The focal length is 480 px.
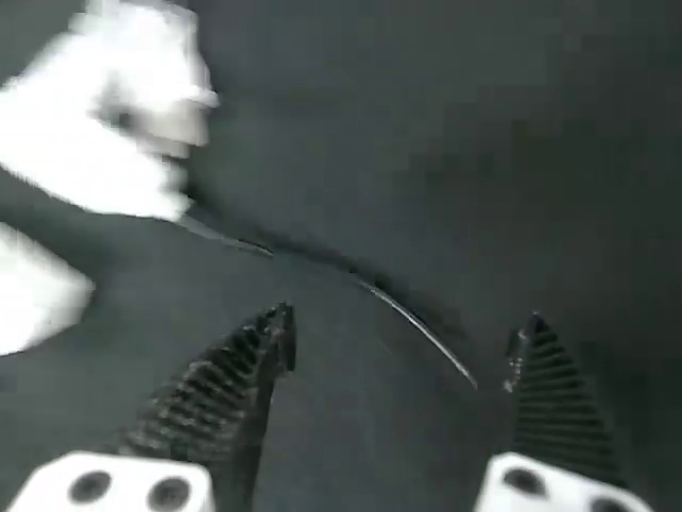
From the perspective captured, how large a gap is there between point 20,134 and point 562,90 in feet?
0.615

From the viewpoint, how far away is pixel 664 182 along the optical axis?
17.1 cm

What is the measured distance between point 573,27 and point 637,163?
52 mm

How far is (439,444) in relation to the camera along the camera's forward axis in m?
0.190

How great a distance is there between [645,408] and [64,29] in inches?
9.98

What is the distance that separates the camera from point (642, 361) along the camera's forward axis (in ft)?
0.599

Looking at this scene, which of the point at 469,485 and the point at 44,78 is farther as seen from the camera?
the point at 469,485

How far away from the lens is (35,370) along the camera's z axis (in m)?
0.190

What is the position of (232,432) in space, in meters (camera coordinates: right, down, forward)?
(-0.018, 0.032, 0.086)

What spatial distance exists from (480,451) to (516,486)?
0.422 feet

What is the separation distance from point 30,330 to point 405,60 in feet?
0.538

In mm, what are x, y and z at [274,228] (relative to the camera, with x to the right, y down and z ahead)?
(-22, -7, 177)

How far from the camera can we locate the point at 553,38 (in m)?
0.165

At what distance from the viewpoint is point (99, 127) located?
0.168m

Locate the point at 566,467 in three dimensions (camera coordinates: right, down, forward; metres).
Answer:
(0.037, 0.035, 0.078)

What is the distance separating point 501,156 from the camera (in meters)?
0.171

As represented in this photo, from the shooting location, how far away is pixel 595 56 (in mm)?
165

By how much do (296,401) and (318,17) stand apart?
0.458 ft

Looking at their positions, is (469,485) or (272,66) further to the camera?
(469,485)

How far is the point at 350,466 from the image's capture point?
0.631 feet
